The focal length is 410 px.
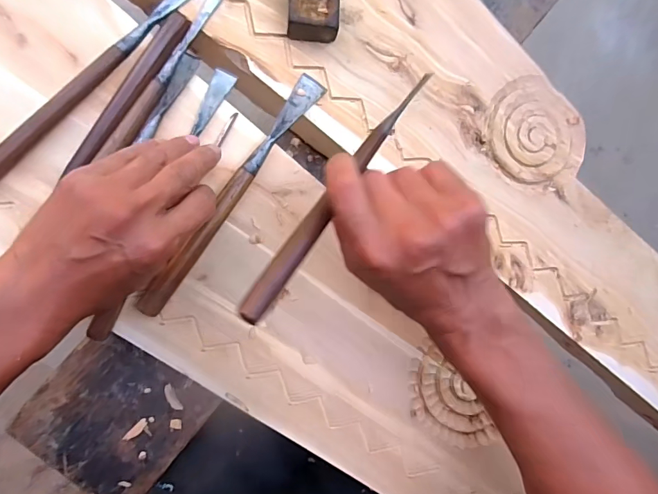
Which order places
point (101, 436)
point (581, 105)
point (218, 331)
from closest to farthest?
1. point (218, 331)
2. point (101, 436)
3. point (581, 105)

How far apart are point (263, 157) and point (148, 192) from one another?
119mm

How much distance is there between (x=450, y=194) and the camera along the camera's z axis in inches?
10.16

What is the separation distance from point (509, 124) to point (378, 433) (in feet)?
1.073

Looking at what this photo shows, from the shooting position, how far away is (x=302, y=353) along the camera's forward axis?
377 millimetres

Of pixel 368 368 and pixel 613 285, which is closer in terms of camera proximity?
pixel 368 368

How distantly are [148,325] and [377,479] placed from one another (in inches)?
9.87

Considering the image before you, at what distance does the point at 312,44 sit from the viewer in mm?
382

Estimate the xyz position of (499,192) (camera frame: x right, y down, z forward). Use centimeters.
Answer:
(16.8, -5.4, 41.4)

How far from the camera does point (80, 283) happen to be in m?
0.264

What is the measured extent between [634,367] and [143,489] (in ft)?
1.706

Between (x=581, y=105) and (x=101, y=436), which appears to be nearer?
(x=101, y=436)

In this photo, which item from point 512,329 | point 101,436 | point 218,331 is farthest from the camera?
point 101,436

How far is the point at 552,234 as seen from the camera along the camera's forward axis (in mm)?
426

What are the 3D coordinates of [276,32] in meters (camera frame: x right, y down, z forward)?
(-0.048, -0.194, 0.374)

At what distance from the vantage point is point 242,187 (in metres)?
0.357

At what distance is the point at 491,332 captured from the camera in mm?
282

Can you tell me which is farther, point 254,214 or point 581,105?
point 581,105

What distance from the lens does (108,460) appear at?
1.322ft

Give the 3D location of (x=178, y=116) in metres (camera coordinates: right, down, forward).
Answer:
(-0.135, -0.117, 0.368)

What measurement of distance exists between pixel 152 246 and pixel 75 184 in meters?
0.060

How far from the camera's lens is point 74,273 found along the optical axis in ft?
0.852

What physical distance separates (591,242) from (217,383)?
39.4 centimetres
